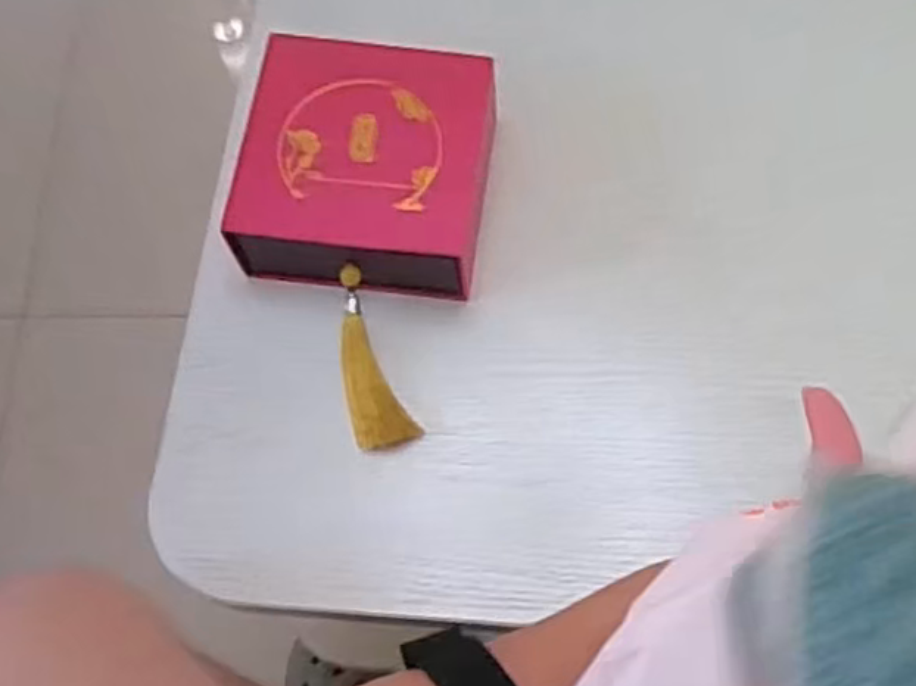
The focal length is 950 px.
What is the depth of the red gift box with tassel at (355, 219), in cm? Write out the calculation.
Opposite edges: (425, 48), (360, 451)
Physical size ≈ 19.8 cm
Size in the image = √((425 − 360)² + (451 − 48)²) = 408 px
Depth = focal length × physical size ÷ size in the image = 950 × 19.8 ÷ 408 = 46.1 cm
